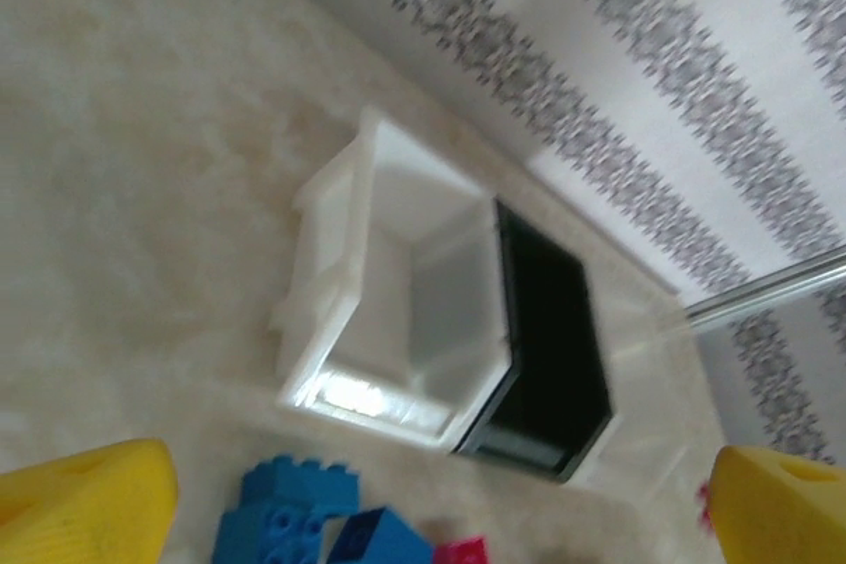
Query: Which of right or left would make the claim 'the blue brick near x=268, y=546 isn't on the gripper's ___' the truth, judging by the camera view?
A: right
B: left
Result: A
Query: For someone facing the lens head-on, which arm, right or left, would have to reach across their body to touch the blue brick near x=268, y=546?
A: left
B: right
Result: A
